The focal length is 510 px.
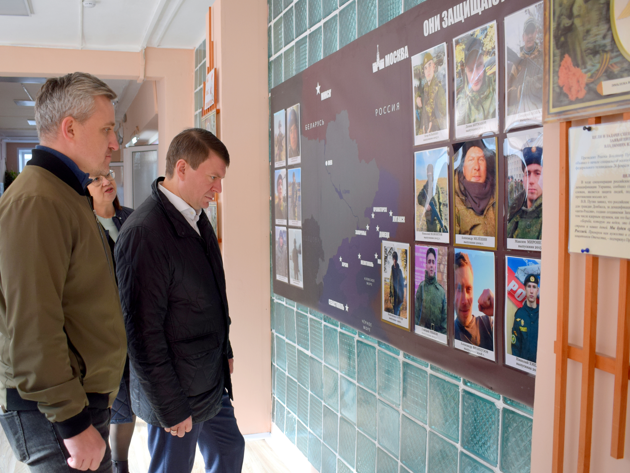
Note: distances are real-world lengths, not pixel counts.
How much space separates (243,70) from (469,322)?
2482 millimetres

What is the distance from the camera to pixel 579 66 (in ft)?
3.63

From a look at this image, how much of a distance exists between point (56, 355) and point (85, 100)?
2.35ft

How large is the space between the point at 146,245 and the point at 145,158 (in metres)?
6.04

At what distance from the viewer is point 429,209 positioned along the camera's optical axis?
1.77 m

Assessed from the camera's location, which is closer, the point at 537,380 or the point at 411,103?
the point at 537,380

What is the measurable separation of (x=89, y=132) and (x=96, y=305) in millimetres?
508

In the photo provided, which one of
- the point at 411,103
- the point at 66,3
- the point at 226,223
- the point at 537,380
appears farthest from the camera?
the point at 66,3

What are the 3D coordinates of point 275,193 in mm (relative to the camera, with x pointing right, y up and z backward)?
(-255, 279, -3301)

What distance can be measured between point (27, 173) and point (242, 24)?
240cm

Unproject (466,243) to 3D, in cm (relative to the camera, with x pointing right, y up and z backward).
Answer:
(47, -2, -159)

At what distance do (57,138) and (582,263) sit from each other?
1.42m

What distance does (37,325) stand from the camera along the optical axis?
1244mm

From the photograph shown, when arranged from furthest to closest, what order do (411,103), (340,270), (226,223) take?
(226,223)
(340,270)
(411,103)

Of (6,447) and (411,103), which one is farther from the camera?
(6,447)

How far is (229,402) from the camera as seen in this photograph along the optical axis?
2124 mm

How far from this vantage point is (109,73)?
5.47m

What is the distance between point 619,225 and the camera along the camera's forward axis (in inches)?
40.8

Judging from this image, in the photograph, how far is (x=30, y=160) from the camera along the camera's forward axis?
144 cm

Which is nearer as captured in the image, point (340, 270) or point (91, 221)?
point (91, 221)

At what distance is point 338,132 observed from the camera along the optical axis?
7.88 ft

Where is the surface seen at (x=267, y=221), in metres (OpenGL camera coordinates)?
(-0.33, 0.11, -3.49)

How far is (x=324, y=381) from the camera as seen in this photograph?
107 inches
